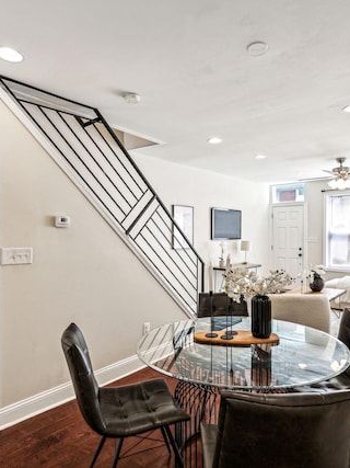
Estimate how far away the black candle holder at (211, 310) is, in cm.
266.0
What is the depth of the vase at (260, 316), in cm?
222.3
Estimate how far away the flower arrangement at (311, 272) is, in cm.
467.6
